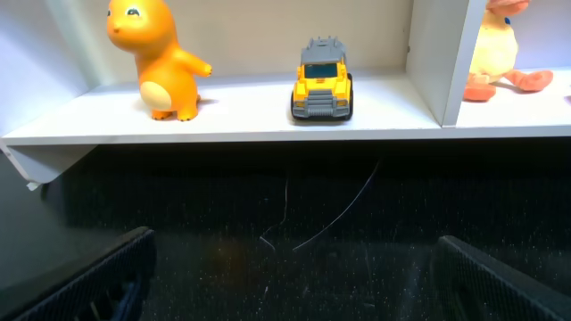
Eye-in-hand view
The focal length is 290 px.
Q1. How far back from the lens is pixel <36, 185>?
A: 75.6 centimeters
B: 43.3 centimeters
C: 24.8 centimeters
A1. B: 43.3 centimeters

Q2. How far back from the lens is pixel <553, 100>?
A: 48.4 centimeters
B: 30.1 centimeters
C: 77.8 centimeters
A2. B: 30.1 centimeters

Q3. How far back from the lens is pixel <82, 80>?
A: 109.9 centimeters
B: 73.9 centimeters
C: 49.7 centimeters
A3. C: 49.7 centimeters

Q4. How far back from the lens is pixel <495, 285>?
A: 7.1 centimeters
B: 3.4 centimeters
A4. A: 7.1 centimeters

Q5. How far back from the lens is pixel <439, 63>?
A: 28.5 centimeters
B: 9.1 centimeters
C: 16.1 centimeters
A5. A: 28.5 centimeters

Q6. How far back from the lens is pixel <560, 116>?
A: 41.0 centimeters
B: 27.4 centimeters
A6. B: 27.4 centimeters

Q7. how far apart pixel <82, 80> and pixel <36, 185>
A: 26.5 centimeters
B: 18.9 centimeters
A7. B: 18.9 centimeters

